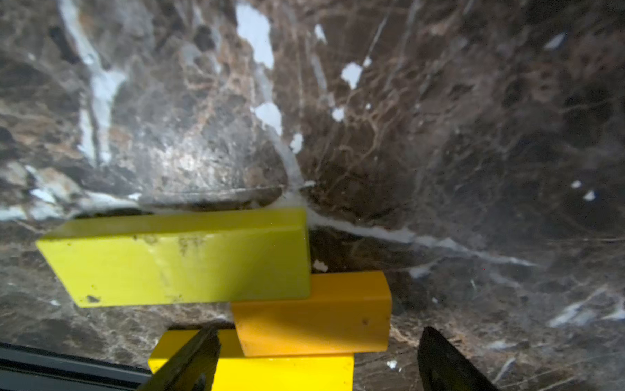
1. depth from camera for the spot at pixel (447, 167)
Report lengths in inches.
Roughly 3.1 in.
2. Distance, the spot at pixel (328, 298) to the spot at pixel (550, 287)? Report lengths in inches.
Roughly 3.9 in.
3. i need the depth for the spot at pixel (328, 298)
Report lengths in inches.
Roughly 3.4 in.
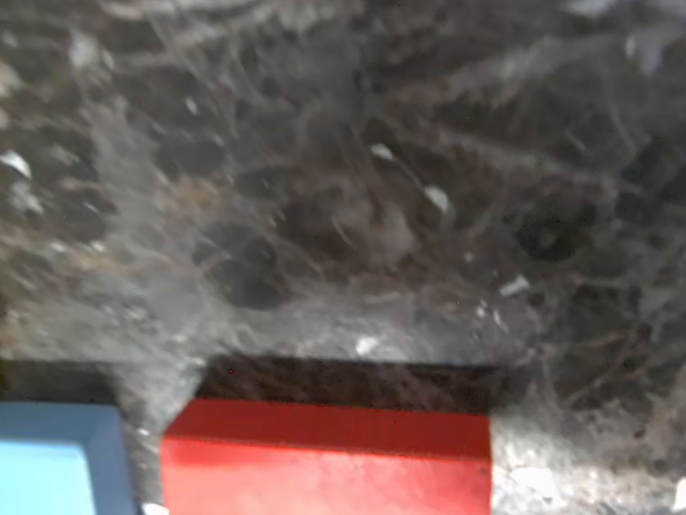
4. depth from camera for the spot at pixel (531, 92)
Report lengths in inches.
Roughly 4.0 in.
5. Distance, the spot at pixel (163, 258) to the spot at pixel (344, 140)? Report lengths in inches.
Roughly 1.6 in.
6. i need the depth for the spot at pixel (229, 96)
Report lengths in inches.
Roughly 4.3 in.
